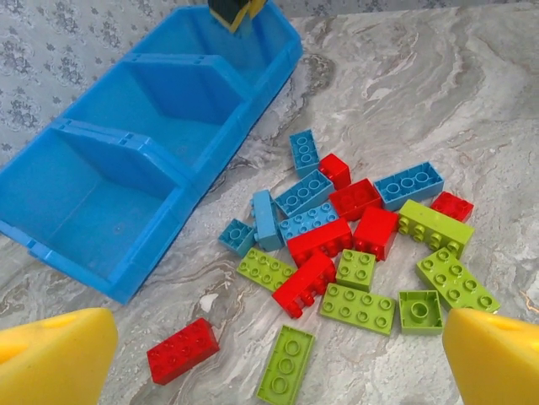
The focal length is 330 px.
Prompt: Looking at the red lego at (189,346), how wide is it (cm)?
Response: roughly 3.5 centimetres

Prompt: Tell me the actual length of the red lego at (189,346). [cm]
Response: roughly 6.6 centimetres

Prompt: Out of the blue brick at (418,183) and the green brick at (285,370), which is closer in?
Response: the green brick

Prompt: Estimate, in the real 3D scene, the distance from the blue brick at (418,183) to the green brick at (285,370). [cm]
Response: roughly 22.6 centimetres

